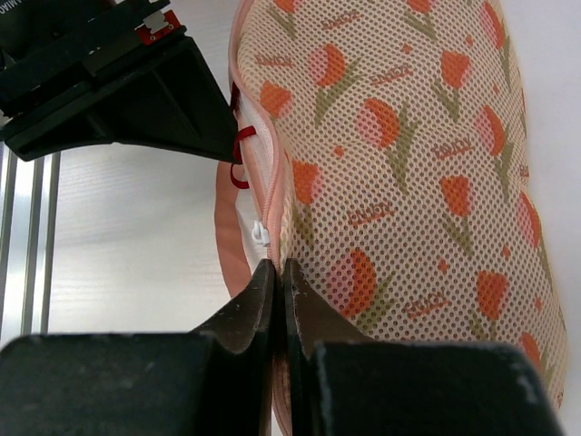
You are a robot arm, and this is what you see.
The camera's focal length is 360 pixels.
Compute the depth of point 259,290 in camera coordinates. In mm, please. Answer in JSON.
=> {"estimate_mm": 109}
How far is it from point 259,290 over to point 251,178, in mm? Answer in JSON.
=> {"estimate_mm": 78}
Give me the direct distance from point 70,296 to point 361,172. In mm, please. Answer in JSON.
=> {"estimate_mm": 254}
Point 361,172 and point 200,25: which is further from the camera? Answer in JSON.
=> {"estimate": "point 200,25"}
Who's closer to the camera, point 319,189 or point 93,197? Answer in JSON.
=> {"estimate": "point 319,189"}
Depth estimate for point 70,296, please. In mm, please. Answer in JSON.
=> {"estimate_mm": 282}
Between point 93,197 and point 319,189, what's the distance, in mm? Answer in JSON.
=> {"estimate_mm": 221}
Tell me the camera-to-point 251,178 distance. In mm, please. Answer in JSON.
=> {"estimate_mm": 174}
